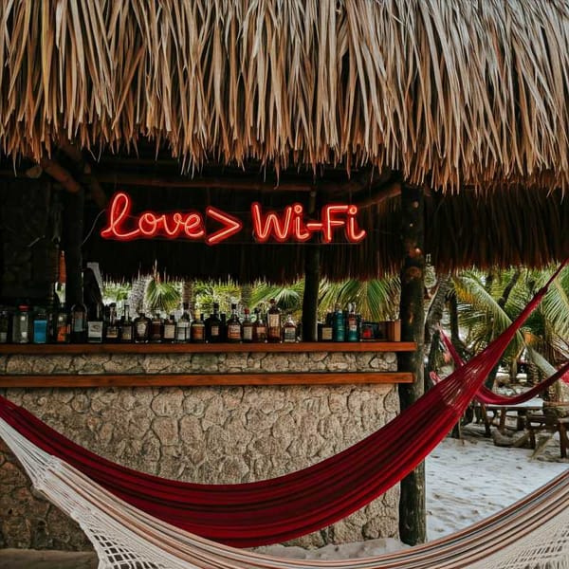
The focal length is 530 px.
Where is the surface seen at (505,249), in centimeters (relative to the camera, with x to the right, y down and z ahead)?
(145, -23, 347)

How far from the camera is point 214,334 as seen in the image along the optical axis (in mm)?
2518

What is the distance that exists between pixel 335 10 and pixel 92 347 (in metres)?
1.58

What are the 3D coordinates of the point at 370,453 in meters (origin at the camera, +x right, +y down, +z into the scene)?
(0.28, 0.55, 1.73)

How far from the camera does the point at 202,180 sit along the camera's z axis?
3139mm

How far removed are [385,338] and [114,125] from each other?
153cm

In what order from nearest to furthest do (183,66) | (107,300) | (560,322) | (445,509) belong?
(183,66) → (445,509) → (560,322) → (107,300)

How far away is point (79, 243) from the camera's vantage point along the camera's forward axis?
11.1 ft

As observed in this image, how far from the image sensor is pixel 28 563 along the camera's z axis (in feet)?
6.64

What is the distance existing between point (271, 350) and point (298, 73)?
1.17m

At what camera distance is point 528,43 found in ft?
5.87

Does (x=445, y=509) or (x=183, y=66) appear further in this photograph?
(x=445, y=509)

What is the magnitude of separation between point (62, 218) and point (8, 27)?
2.03 m

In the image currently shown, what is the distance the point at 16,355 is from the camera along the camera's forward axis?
2.21 m

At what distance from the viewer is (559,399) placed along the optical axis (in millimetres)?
5602

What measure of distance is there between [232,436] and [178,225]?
107cm

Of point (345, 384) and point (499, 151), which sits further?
point (345, 384)

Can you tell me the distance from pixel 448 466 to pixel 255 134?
3392mm

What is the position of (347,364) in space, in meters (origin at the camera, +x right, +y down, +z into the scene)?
(0.28, 0.36, 2.40)

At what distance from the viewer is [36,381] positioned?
85.5 inches

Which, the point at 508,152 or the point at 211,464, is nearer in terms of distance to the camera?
the point at 508,152

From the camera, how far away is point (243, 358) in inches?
92.1

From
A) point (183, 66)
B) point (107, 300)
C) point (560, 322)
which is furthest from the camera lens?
point (107, 300)
